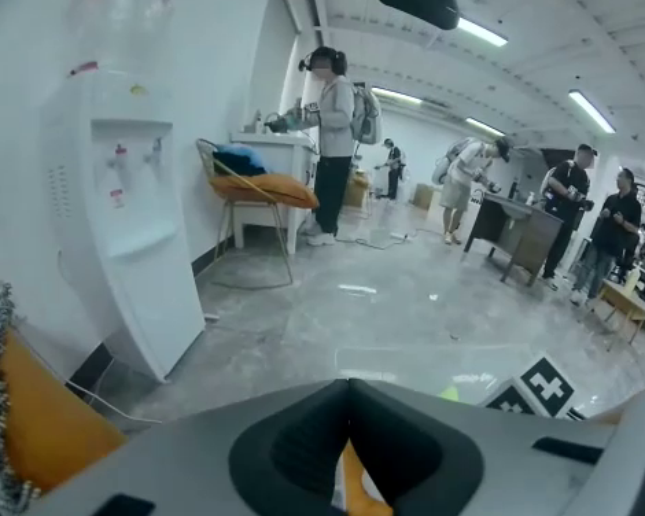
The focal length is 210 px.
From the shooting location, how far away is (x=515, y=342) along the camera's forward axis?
37.00 inches

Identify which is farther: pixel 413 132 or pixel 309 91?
pixel 413 132

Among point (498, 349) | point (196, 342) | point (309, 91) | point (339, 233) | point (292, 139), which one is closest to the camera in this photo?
point (196, 342)

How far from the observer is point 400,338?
0.92 m

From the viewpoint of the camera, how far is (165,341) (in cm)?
59.1

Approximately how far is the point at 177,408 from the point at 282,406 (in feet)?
2.36

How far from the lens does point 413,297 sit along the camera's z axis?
129.8 cm

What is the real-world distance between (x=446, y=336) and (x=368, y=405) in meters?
1.14

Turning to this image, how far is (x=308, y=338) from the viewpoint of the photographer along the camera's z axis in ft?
2.80

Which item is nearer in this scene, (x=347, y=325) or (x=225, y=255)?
(x=347, y=325)

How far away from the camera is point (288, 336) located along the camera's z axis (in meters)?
0.85

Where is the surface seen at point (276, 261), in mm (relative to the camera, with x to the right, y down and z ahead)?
(-329, 22, 1485)

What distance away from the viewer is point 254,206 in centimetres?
151.8

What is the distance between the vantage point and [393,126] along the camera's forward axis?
4442mm

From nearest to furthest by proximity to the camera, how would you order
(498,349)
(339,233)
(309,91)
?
(498,349)
(339,233)
(309,91)

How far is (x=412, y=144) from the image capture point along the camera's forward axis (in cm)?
453.4

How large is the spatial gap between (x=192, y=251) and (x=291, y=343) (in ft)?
2.53

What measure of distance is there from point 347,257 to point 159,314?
4.602 ft

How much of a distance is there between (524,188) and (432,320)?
6.18 meters

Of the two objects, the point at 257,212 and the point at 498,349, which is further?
the point at 257,212

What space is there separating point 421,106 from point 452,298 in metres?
4.94

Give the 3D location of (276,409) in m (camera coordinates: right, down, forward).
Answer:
(-0.019, 0.058, 0.069)

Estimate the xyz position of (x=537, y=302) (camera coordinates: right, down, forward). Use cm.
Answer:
(227.3, 43.3, 151.7)
